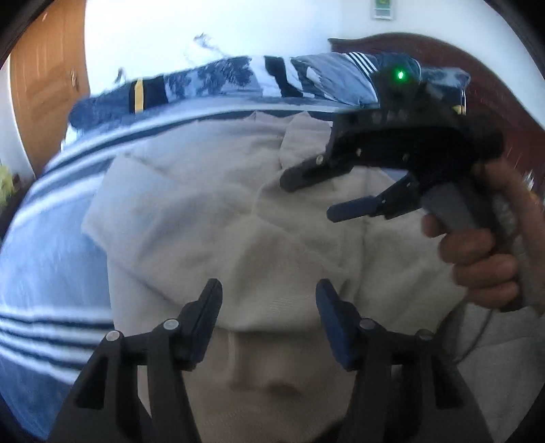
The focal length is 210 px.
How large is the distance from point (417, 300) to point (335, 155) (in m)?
0.186

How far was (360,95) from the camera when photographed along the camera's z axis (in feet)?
2.401

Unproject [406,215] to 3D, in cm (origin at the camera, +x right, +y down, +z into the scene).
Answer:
(20.9, -2.0, 27.9)

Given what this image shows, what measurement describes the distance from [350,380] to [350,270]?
10.6cm

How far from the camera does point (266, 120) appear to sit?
0.475m

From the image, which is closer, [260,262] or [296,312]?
[296,312]

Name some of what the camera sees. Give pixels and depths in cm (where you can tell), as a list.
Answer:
- bed cover (44, 218)
- beige sweater (211, 218): 23.0 cm

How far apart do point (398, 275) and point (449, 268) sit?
121 mm

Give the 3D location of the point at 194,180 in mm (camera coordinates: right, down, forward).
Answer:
(-114, -69, 286)

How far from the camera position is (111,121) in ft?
2.057

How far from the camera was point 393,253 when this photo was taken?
0.222 metres

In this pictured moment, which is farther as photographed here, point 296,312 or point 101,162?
point 101,162

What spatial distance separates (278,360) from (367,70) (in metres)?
0.975

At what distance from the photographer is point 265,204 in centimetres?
24.6

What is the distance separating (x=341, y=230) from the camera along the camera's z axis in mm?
231

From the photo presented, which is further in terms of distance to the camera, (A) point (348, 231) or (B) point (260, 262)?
(A) point (348, 231)

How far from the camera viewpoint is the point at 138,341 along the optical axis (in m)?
0.062

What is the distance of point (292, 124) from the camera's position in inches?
16.65
